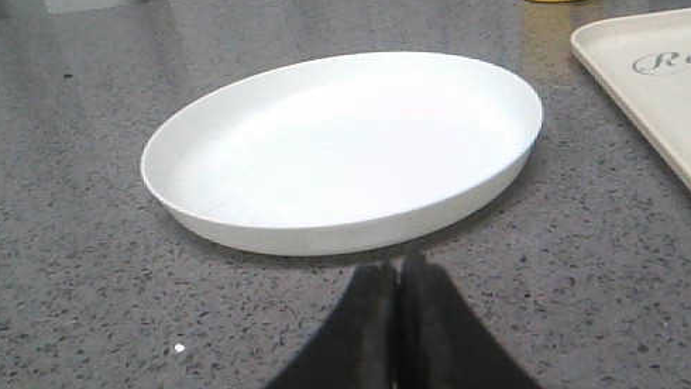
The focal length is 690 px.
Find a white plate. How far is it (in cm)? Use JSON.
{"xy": [361, 151], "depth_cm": 33.8}
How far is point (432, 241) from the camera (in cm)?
26.2
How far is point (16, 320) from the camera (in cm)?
24.7
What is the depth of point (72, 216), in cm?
31.3
